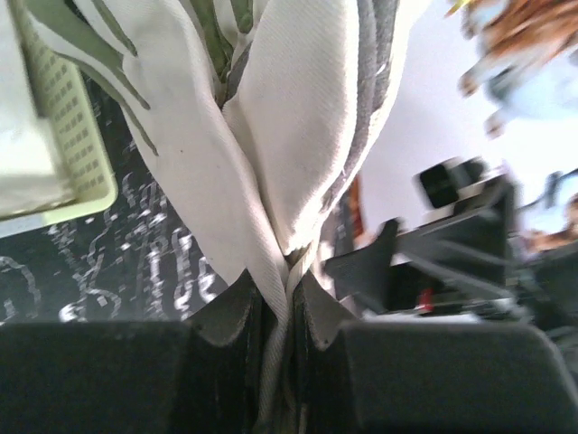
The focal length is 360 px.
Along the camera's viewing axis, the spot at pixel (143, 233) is 43.0 cm out.
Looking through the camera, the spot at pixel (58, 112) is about 33.8 cm away.
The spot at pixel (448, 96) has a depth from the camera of 70.7 cm.
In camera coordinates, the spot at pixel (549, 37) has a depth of 59.2 cm.
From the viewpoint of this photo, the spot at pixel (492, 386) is 3.0 cm away.
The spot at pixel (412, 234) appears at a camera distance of 22.7 cm.
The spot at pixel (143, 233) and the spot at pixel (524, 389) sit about 44.3 cm from each other.
